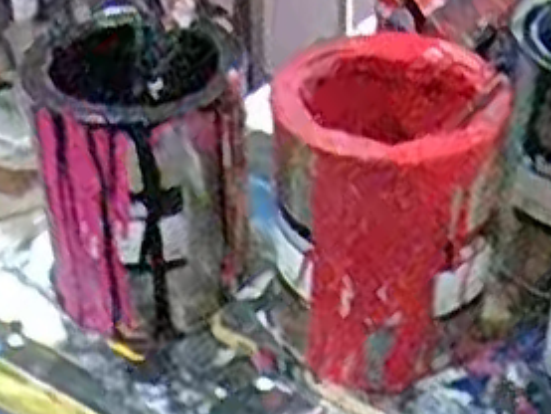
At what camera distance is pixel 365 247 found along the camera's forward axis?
0.56 metres

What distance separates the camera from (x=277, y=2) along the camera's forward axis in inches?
87.33

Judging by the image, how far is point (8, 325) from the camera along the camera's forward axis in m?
0.68

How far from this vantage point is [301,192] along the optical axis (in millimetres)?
565

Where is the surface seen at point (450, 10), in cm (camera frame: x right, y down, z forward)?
(9.4, -10.5, 65.1)

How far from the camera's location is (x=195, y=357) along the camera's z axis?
648 millimetres

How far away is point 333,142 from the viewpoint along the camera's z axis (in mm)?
532

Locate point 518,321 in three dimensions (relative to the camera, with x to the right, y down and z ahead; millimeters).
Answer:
(129, 61, 641)

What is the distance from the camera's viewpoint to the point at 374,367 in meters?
0.59

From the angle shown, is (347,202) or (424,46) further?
(424,46)

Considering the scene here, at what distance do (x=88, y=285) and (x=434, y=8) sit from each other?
0.773ft

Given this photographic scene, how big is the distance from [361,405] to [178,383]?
0.318ft

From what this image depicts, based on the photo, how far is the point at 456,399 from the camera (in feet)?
1.98

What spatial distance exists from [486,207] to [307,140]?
101 millimetres

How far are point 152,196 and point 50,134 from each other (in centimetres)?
5.7

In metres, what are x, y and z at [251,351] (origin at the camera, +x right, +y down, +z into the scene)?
(-0.013, 0.076, 0.646)

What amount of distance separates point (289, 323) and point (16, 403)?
151 millimetres

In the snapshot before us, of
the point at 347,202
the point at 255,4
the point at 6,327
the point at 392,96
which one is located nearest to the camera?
the point at 347,202

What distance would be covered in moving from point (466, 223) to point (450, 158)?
0.137ft

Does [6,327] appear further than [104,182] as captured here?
Yes

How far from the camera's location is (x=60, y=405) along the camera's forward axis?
56.5cm

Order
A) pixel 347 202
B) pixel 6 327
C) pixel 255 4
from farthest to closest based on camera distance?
1. pixel 255 4
2. pixel 6 327
3. pixel 347 202
